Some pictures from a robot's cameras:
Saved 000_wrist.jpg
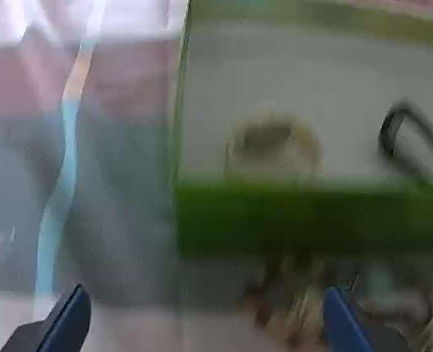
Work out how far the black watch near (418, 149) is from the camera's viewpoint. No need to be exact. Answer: About 29 centimeters from the camera.
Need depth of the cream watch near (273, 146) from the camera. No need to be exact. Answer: The cream watch near (273, 146) sits about 25 centimeters away.
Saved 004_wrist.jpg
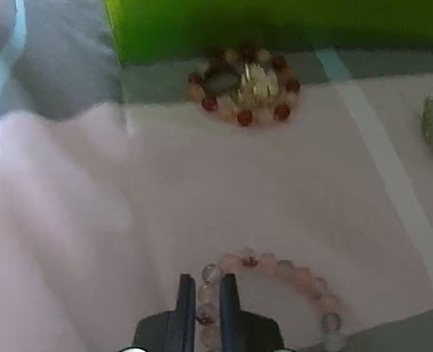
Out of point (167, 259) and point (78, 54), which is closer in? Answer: Going with point (167, 259).
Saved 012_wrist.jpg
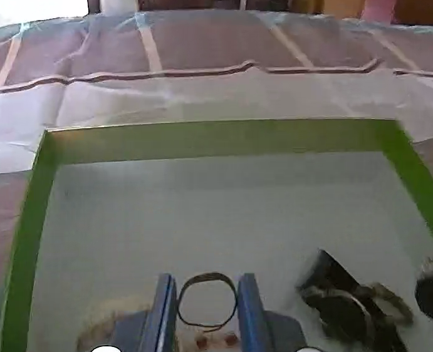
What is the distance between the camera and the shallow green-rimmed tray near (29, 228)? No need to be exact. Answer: The shallow green-rimmed tray near (29, 228) sits about 21 centimeters away.
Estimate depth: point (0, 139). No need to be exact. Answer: 35 centimeters from the camera.
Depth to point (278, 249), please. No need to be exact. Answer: Depth: 28 centimeters.
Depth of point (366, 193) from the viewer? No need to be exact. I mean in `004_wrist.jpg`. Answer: It's roughly 17 centimeters from the lens.
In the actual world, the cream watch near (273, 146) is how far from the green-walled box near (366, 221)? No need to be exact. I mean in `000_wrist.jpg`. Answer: Roughly 8 centimeters.
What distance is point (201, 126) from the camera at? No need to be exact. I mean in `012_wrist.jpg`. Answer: 27 centimeters from the camera.
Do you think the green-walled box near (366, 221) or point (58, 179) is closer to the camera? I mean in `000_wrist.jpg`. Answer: The closer one is the green-walled box near (366, 221).
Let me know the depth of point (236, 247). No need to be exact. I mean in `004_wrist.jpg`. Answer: Its depth is about 15 centimeters.
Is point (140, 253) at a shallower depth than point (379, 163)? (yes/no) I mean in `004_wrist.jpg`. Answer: Yes.
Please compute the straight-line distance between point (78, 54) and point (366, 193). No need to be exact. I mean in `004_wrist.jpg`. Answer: About 18 centimeters, straight-line.
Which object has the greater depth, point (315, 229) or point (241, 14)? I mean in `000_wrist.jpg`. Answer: I'd go with point (241, 14).
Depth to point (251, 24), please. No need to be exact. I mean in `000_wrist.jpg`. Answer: It's roughly 32 centimeters from the lens.
